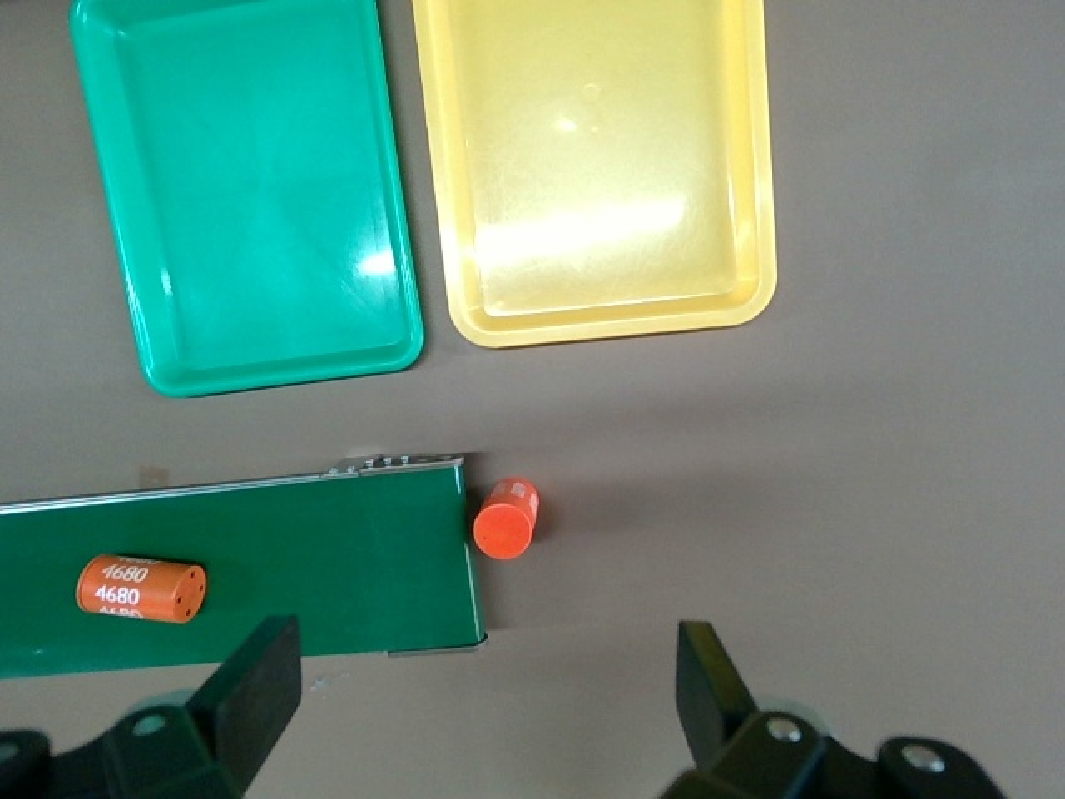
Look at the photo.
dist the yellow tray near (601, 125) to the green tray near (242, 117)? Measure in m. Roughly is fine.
I'd say 0.31 m.
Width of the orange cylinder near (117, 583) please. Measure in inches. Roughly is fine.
Roughly 2 in.
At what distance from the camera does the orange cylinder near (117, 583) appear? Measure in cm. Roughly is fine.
51 cm.
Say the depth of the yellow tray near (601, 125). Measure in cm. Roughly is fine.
That's 53 cm.
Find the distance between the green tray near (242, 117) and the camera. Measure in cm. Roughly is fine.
About 55 cm from the camera.
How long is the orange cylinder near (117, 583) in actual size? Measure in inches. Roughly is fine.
around 4 in
